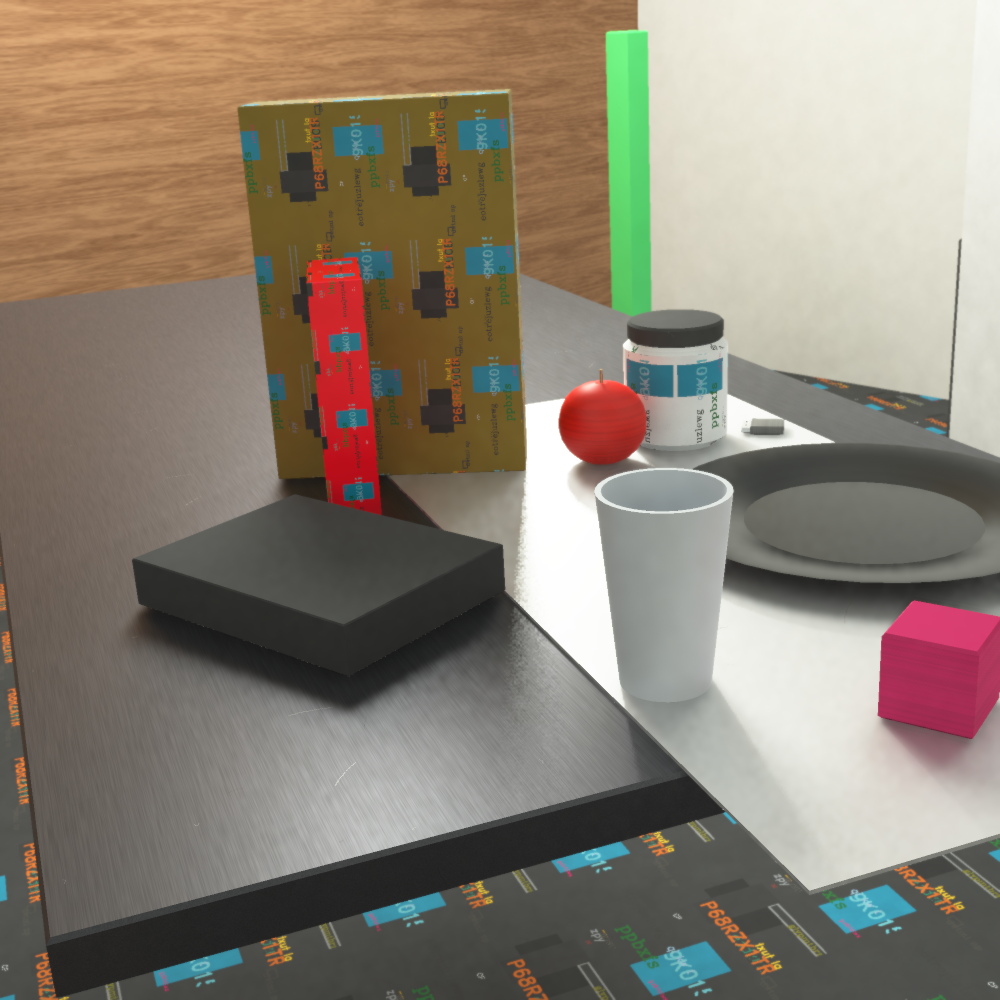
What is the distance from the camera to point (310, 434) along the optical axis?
1013 mm

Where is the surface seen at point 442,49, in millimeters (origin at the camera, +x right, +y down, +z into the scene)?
(-173, -1357, 4061)

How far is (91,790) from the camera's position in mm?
617

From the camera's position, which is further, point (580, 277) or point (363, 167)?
point (580, 277)

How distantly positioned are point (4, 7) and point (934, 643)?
311.4cm

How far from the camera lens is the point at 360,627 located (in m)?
0.707

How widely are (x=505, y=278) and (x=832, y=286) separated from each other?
3.585m

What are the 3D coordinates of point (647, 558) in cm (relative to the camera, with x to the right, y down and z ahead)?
(6.9, 2.7, 63.2)

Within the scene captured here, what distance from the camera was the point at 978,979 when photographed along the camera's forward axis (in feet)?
5.580

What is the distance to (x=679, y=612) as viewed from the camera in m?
0.643

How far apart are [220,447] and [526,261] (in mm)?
3470

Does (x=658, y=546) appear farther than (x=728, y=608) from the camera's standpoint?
No

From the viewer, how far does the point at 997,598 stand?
0.759 m

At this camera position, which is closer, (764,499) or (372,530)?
(372,530)

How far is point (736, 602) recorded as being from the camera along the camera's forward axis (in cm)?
77.1

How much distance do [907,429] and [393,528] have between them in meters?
0.466

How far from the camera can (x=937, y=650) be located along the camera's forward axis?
2.003 feet
